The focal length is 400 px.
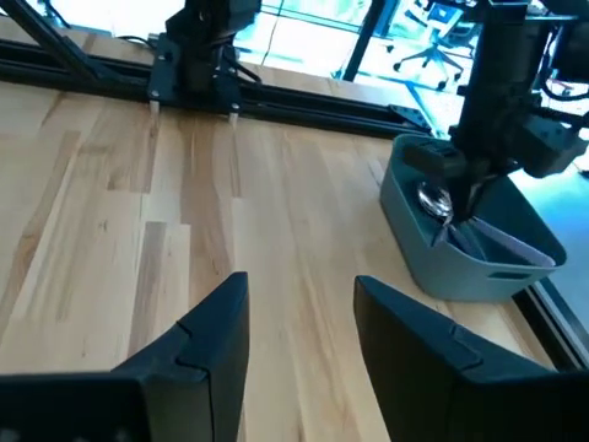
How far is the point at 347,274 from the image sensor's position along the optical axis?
41.8 cm

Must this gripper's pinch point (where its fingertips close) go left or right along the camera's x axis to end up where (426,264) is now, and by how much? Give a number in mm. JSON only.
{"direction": "right", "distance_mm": 130}

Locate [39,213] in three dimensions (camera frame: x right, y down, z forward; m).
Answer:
(-0.241, -0.008, 0.361)

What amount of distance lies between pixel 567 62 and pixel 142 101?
18.86 inches

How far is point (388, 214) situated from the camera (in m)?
0.50

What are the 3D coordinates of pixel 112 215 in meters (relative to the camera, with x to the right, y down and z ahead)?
(-0.181, -0.005, 0.384)

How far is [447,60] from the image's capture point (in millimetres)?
3462

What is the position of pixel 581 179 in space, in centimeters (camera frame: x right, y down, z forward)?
(203.0, -29.2, 290.1)

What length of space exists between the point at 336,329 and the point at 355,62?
9.195 ft

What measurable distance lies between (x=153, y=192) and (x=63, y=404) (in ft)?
1.36

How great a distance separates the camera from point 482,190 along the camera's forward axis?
1.438 feet

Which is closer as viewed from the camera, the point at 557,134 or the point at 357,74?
the point at 557,134

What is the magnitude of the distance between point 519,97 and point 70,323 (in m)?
0.44

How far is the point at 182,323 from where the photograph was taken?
0.238 ft

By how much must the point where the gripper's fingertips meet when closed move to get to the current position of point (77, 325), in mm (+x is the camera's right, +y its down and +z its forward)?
(-174, 63, 189)

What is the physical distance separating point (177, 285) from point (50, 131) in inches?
10.09

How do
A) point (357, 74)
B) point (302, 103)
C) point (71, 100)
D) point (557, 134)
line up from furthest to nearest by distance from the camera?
1. point (357, 74)
2. point (302, 103)
3. point (71, 100)
4. point (557, 134)

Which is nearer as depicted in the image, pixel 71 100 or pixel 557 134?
pixel 557 134

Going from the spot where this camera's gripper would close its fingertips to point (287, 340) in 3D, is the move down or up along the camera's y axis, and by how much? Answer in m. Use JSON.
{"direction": "down", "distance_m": 0.085}

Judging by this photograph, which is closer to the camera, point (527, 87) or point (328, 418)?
point (328, 418)

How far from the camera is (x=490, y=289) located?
413 millimetres

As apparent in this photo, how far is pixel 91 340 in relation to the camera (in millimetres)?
294

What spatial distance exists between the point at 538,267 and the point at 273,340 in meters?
0.26

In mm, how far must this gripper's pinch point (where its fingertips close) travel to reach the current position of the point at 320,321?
269

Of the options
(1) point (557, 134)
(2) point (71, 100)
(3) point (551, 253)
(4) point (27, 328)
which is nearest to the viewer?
(4) point (27, 328)

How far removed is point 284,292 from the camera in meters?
0.38

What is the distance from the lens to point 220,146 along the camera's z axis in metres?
0.51
